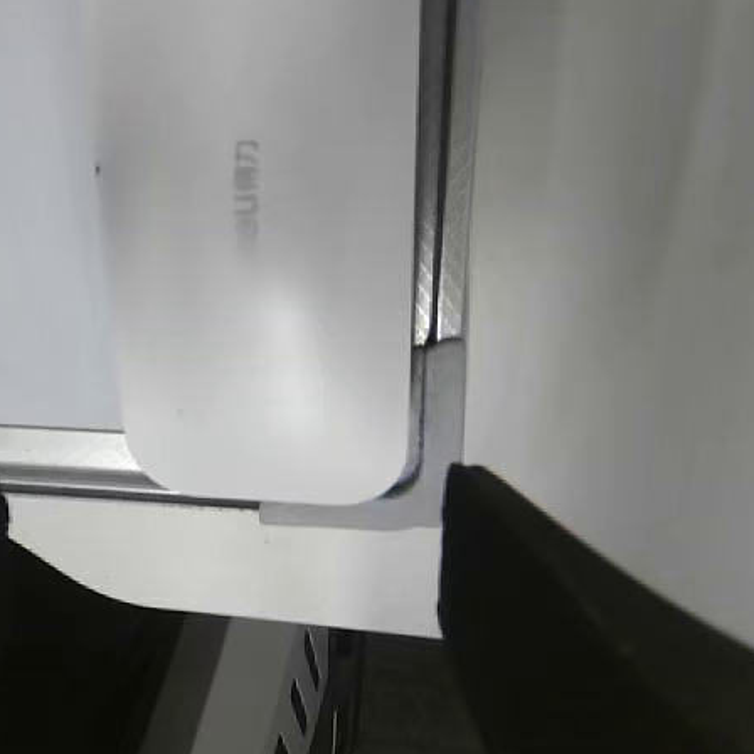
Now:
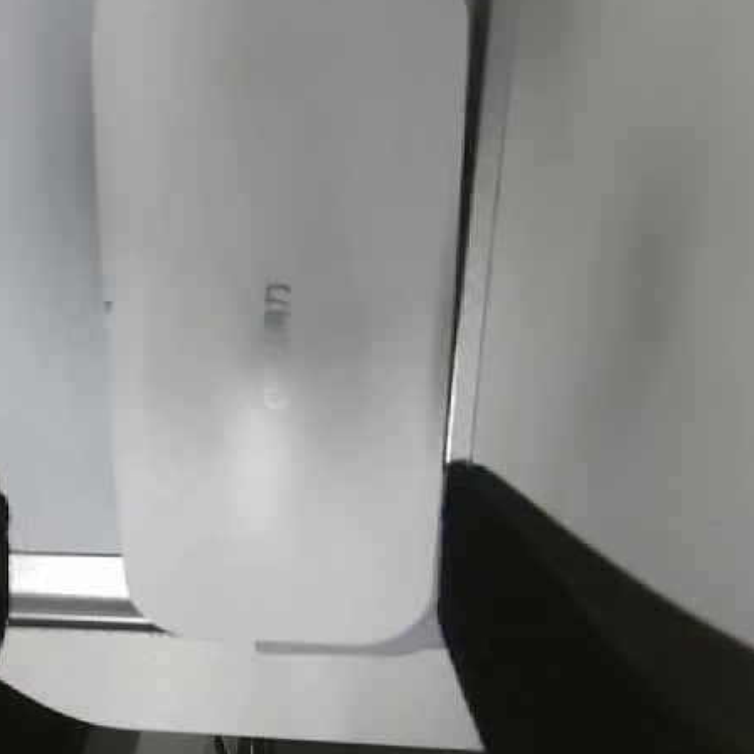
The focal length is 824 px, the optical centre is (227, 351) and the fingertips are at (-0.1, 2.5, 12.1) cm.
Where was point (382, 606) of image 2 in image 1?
[363, 467]
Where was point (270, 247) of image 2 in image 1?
[238, 99]
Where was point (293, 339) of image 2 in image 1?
[263, 195]
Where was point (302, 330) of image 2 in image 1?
[271, 188]
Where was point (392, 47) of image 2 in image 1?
out of view
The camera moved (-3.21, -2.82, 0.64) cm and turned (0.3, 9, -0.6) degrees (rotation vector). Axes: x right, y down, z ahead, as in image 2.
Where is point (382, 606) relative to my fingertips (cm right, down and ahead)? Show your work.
Match in image 1: (363, 467)
Lens distortion: small
Corrected for the turn = (363, 467) rotated by (-0.3, -9, 0.6) degrees = (231, 471)
Parallax in x = 231 - 382 = -151 px
Pixels from centre = 231 - 227 = 4 px
Depth = (focal length × move right - pixels from centre × move ahead) / parallax = (824 × (-3.21) - 4 × 0.64) / (-151) = (-2645.04 - 2.56) / (-151) = -2647.6 / (-151) = 17.5 cm
Right of the camera = (x - centre x) × depth / focal length = (382 - 227) × 17.5 / 824 = 3.3 cm
Down from the camera = (y - centre y) × depth / focal length = (606 - 351) × 17.5 / 824 = 5.4 cm
From the fingertips = (right, down, depth) - fingertips = (3.3, 5.4, 17.5) - (-0.1, 2.5, 12.1) = (3.4, 2.9, 5.4) cm
Between the fingers? no
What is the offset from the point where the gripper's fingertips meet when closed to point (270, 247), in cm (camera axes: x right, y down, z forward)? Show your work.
Match in image 1: (238, 99)
Lens distortion: small
Corrected for the turn = (238, 99) rotated by (-0.3, -9, 0.6) degrees = (110, 101)
Parallax in x = 110 - 270 = -160 px
Pixels from centre = 110 - 227 = -117 px
Depth = (focal length × move right - pixels from centre × move ahead) / parallax = (824 × (-3.21) - (-117) × 0.64) / (-160) = (-2645.04 - (-74.88)) / (-160) = -2570.16 / (-160) = 16.1 cm
Right of the camera = (x - centre x) × depth / focal length = (270 - 227) × 16.1 / 824 = 0.8 cm
Down from the camera = (y - centre y) × depth / focal length = (247 - 351) × 16.1 / 824 = -2.0 cm
From the fingertips = (right, down, depth) - fingertips = (0.8, -2.0, 16.1) - (-0.1, 2.5, 12.1) = (0.9, -4.5, 4.0) cm
Between the fingers? no
